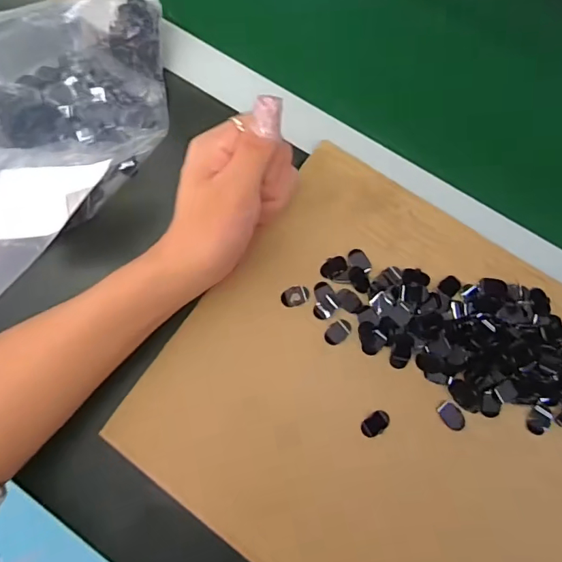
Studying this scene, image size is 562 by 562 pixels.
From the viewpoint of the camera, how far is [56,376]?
32.4cm

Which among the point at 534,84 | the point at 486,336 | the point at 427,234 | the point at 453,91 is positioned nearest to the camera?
the point at 486,336

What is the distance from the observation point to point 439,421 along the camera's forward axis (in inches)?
12.81

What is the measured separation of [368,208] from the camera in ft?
1.18

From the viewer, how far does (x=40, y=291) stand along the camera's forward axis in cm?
38.8

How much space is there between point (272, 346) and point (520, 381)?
0.17 meters

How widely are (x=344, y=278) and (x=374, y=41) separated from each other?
487 millimetres

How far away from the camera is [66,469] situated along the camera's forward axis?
34.8 centimetres

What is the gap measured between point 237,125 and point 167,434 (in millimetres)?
208

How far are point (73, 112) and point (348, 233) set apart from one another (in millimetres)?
244

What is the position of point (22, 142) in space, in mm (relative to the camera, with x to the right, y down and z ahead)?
(-198, -108, 394)

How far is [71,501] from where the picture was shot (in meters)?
0.34

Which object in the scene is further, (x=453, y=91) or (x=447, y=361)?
(x=453, y=91)

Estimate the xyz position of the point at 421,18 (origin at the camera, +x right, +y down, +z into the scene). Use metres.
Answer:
(0.190, -0.356, 0.632)

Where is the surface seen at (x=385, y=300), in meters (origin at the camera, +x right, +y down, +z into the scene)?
(0.073, 0.014, 0.340)

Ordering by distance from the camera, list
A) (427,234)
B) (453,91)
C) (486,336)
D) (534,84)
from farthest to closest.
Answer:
(453,91) > (534,84) > (427,234) > (486,336)

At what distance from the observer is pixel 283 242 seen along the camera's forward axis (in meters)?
0.36

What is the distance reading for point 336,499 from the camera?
33.3 centimetres

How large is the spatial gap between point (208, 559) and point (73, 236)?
25.0 centimetres

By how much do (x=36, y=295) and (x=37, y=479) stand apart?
128mm

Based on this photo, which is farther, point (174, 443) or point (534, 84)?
point (534, 84)

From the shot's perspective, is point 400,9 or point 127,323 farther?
point 400,9

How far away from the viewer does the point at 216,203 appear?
29.9cm
